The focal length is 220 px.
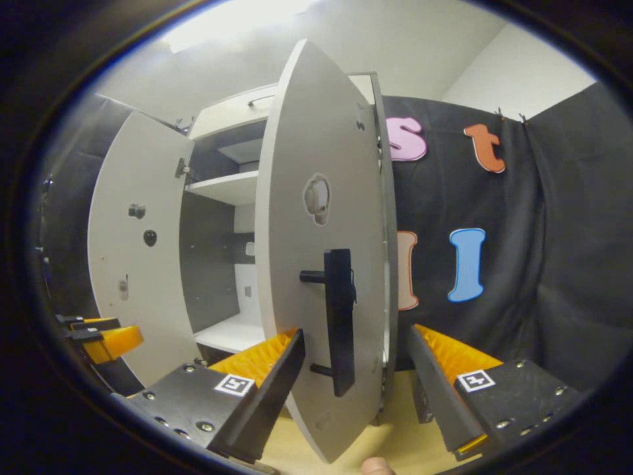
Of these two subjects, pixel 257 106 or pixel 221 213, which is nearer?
pixel 257 106

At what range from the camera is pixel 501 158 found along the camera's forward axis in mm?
562

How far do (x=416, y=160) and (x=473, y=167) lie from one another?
241 millimetres

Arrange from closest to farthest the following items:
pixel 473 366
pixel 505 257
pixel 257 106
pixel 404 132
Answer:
pixel 473 366 < pixel 257 106 < pixel 505 257 < pixel 404 132

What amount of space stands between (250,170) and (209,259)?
399 millimetres

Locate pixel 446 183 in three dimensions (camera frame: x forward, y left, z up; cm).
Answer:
(64.7, -46.9, 23.3)

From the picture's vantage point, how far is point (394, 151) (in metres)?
0.717

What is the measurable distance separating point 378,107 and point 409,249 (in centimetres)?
53.1

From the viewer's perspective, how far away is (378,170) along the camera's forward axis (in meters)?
0.368

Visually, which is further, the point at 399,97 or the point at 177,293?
the point at 399,97

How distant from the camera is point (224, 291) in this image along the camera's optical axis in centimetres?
65.5

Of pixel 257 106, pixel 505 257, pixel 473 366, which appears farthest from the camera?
pixel 505 257

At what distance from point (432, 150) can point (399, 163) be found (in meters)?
0.163

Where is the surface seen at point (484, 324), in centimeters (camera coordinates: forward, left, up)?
(55.6, -64.0, -39.4)

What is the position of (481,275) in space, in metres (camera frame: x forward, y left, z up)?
(0.580, -0.593, -0.157)

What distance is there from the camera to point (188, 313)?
47.8 centimetres

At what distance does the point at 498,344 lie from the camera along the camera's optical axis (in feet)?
1.727

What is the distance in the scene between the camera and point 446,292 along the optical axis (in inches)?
24.75

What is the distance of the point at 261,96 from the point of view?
449mm

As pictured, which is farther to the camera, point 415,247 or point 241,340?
point 415,247

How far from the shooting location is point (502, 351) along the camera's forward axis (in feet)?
1.696

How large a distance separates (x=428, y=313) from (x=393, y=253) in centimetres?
49.1

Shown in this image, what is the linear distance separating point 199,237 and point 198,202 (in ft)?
0.393
